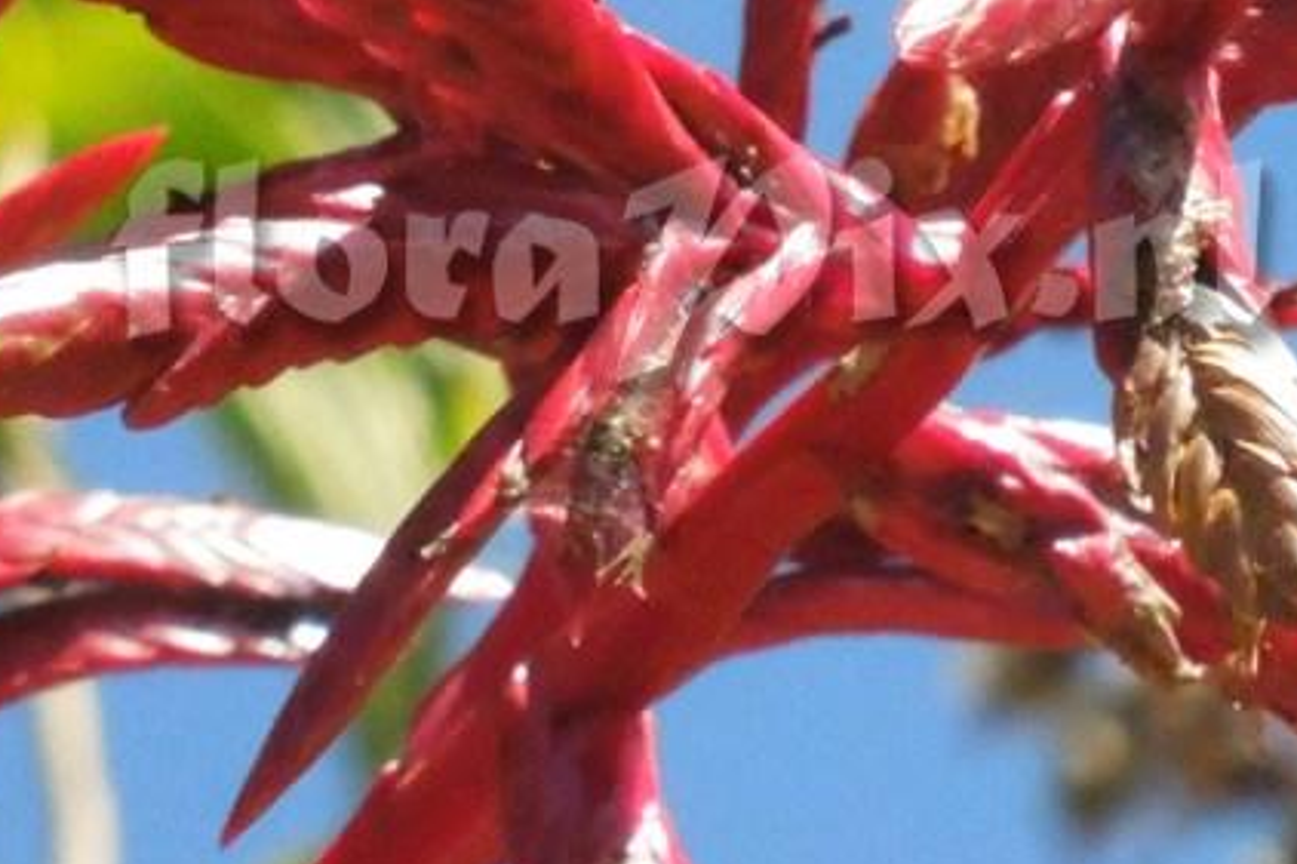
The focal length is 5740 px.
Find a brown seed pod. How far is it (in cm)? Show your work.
Position in the image: (1227, 453)
Endpoints: (1187, 293), (1280, 622)
Span in the image = sqrt((1280 - 1187)^2 + (622 - 293)^2) = 342 px
Actual span ≈ 3.7 cm
Distance from the camera = focal length * actual span / span in the image = 5740 * 3.7 / 342 = 62.1 cm
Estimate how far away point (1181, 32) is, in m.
0.674
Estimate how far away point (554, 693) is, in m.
0.729
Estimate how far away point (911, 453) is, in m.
0.720
